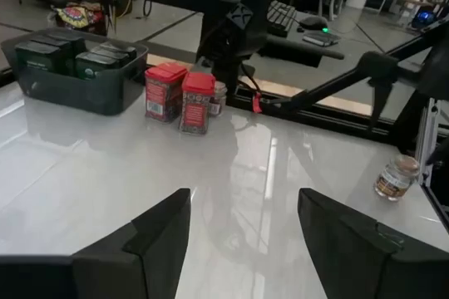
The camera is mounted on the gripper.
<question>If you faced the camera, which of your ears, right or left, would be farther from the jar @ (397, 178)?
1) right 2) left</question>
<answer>1) right</answer>
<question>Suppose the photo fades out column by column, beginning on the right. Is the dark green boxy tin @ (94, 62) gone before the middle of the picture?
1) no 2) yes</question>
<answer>1) no</answer>
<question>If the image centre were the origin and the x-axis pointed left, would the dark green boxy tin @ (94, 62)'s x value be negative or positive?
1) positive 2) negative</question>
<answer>1) positive</answer>
